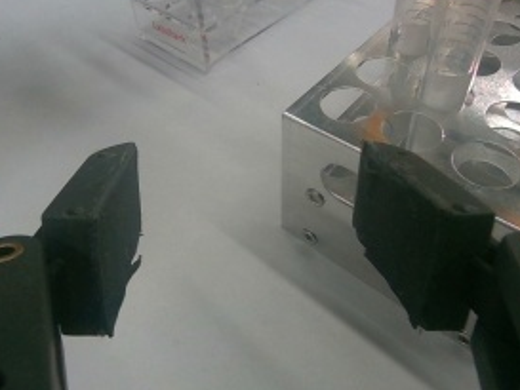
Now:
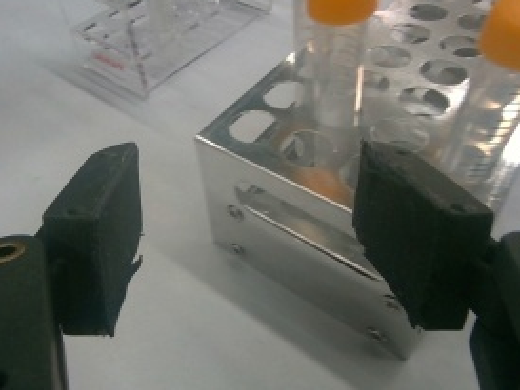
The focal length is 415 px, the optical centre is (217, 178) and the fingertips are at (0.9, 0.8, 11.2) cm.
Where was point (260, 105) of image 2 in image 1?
[352, 81]
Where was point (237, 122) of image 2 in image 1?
[327, 99]
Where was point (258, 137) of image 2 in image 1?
[347, 117]
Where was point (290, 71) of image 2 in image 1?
[383, 45]
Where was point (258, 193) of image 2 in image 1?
[346, 176]
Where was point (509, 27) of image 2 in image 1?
out of view
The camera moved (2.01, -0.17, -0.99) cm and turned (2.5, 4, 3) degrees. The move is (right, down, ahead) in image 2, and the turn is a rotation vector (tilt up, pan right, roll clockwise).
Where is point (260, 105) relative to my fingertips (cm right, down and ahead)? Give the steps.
In image 1: (352, 81)
Lens distortion: small
Corrected for the turn = (352, 81) rotated by (-2.5, -4, -3) degrees = (315, 96)
Disparity in x = 315 − 260 = 55 px
Pixels from centre = 315 − 217 = 98 px
Depth = (focal length × move right − pixels from centre × move ahead) / disparity = (415 × 2.01 − 98 × (-0.99)) / 55 = (834.15 − (-97.02)) / 55 = 931.17 / 55 = 16.9 cm
Right of the camera = (x − centre x) × depth / focal length = (260 − 217) × 16.9 / 415 = 1.8 cm
Down from the camera = (y − centre y) × depth / focal length = (105 − 178) × 16.9 / 415 = -3.0 cm
From the fingertips = (right, down, depth) − fingertips = (1.8, -3.0, 16.9) − (0.9, 0.8, 11.2) = (0.9, -3.8, 5.7) cm
Between the fingers? no
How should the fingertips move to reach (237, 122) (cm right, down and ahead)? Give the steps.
In image 1: (327, 99)
Lens distortion: small
Corrected for the turn = (327, 99) rotated by (-2.5, -4, -3) degrees = (292, 114)
Disparity in x = 292 − 237 = 55 px
Pixels from centre = 292 − 217 = 75 px
Depth = (focal length × move right − pixels from centre × move ahead) / disparity = (415 × 2.01 − 75 × (-0.99)) / 55 = (834.15 − (-74.25)) / 55 = 908.4 / 55 = 16.5 cm
Right of the camera = (x − centre x) × depth / focal length = (237 − 217) × 16.5 / 415 = 0.8 cm
Down from the camera = (y − centre y) × depth / focal length = (122 − 178) × 16.5 / 415 = -2.2 cm
From the fingertips = (right, down, depth) − fingertips = (0.8, -2.2, 16.5) − (0.9, 0.8, 11.2) = (-0.1, -3.0, 5.3) cm
Between the fingers? no
